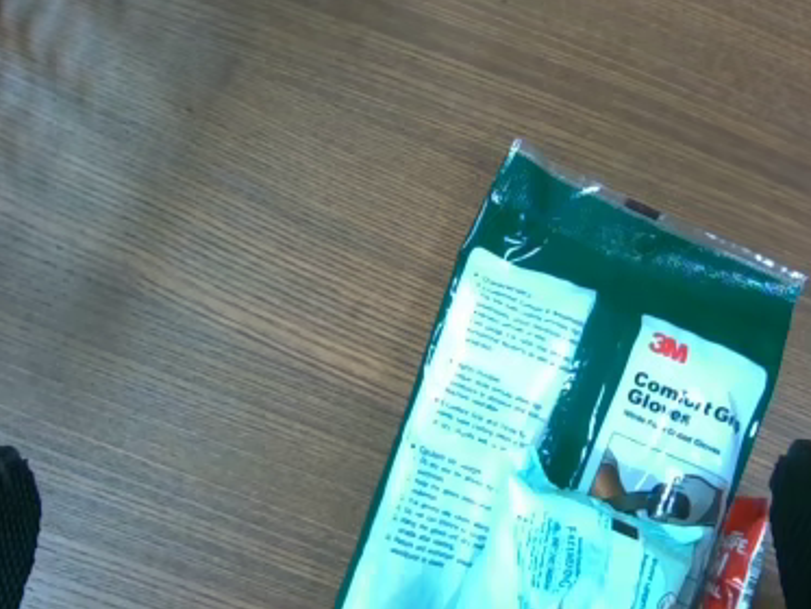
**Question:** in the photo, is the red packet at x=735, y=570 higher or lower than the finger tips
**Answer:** lower

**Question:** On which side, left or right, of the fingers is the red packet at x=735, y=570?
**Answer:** right

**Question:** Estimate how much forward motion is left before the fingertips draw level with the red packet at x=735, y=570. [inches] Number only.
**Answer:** 3.8

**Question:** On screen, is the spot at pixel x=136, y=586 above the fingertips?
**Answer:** no

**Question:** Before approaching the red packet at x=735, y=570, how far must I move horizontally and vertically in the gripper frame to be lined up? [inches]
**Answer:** 4.5 to the right / 5.5 down

